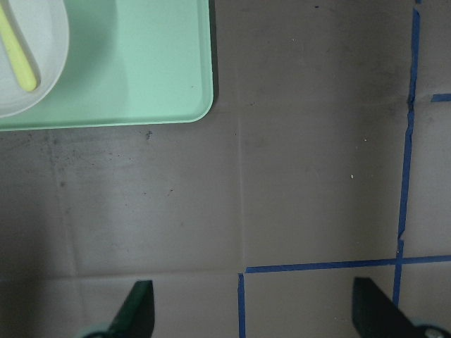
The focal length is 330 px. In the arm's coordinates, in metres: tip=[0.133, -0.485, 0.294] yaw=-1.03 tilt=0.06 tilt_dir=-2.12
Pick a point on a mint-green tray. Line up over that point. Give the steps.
Mint-green tray: at (138, 68)
Going straight down, the gripper lands at: (231, 179)
Offset right in the picture ≈ -0.116 m
Offset up in the picture ≈ 0.148 m
Picture right, in the arm's axes = (cos(yaw), sin(yaw)) = (cos(-1.03), sin(-1.03)) = (0.515, -0.857)
Picture up, in the arm's axes = (-sin(yaw), cos(yaw)) = (0.857, 0.515)
Move = offset right · picture right + offset up · picture up = -0.116 · (0.515, -0.857) + 0.148 · (0.857, 0.515) = (0.067, 0.176) m
Goal = tip + move = (0.133, -0.485) + (0.067, 0.176) = (0.200, -0.309) m
Length of the move = √(0.067² + 0.176²) = 0.188 m
Lined up already (within 0.02 m)? 0.188 ≥ 0.02, so no
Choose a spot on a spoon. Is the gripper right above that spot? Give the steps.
Spoon: at (25, 77)
Going straight down, the gripper lands at: (231, 179)
Offset right in the picture ≈ -0.253 m
Offset up in the picture ≈ 0.139 m
Picture right, in the arm's axes = (cos(yaw), sin(yaw)) = (cos(-1.03), sin(-1.03)) = (0.515, -0.857)
Picture up, in the arm's axes = (-sin(yaw), cos(yaw)) = (0.857, 0.515)
Move = offset right · picture right + offset up · picture up = -0.253 · (0.515, -0.857) + 0.139 · (0.857, 0.515) = (-0.011, 0.288) m
Goal = tip + move = (0.133, -0.485) + (-0.011, 0.288) = (0.122, -0.197) m
Length of the move = √((-0.011)² + 0.288²) = 0.288 m
Lined up (within 0.02 m)? 0.288 ≥ 0.02, so no
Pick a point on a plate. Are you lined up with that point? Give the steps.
Plate: at (41, 19)
Going straight down, the gripper lands at: (231, 179)
Offset right in the picture ≈ -0.229 m
Offset up in the picture ≈ 0.207 m
Picture right, in the arm's axes = (cos(yaw), sin(yaw)) = (cos(-1.03), sin(-1.03)) = (0.515, -0.857)
Picture up, in the arm's axes = (-sin(yaw), cos(yaw)) = (0.857, 0.515)
Move = offset right · picture right + offset up · picture up = -0.229 · (0.515, -0.857) + 0.207 · (0.857, 0.515) = (0.059, 0.303) m
Goal = tip + move = (0.133, -0.485) + (0.059, 0.303) = (0.192, -0.182) m
Length of the move = √(0.059² + 0.303²) = 0.309 m
Lined up (within 0.02 m)? 0.309 ≥ 0.02, so no
